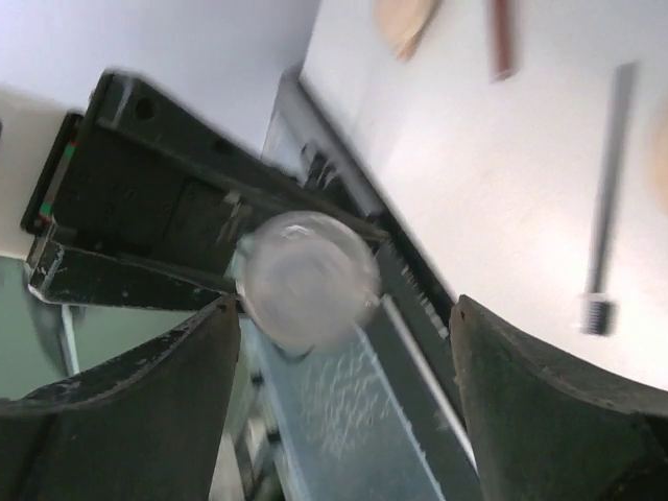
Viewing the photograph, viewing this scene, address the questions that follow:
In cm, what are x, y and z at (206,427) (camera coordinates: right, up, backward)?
(-3.1, -4.4, -11.2)

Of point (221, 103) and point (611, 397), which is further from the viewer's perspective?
point (221, 103)

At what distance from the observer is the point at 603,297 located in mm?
291

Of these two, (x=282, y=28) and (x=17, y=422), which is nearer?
(x=17, y=422)

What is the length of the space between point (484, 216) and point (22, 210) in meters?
0.328

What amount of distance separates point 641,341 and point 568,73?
0.616 ft

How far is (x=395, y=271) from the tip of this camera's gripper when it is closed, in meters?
0.359

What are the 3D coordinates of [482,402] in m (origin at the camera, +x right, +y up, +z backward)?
(0.038, -0.039, -0.112)

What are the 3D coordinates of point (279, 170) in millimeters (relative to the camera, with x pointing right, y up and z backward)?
(-24, 35, -196)

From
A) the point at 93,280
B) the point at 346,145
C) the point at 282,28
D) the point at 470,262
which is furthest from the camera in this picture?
the point at 282,28

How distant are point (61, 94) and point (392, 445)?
2.205 feet

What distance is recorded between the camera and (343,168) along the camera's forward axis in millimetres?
576

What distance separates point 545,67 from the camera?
1.067 feet

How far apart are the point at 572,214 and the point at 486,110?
0.397 feet

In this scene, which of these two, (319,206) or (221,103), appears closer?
(319,206)

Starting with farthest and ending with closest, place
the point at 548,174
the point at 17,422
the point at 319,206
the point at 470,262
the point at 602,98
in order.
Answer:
the point at 470,262, the point at 548,174, the point at 602,98, the point at 319,206, the point at 17,422

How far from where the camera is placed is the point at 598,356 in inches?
11.70

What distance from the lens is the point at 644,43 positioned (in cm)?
26.4

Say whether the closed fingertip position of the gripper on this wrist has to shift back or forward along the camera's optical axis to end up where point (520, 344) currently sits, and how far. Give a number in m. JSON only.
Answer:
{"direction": "back", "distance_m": 0.051}

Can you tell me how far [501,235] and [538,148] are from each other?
0.075 meters

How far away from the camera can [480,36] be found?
0.380 meters

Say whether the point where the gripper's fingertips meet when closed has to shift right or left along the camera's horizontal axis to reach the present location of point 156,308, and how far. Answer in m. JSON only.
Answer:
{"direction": "left", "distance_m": 0.075}

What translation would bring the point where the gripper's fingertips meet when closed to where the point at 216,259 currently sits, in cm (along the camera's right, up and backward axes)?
(-6.2, 1.3, -7.7)

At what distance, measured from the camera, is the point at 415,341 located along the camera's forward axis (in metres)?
0.473

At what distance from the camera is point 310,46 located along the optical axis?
677 mm

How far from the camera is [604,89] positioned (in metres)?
0.287

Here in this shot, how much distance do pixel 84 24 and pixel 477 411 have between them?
72.0 centimetres
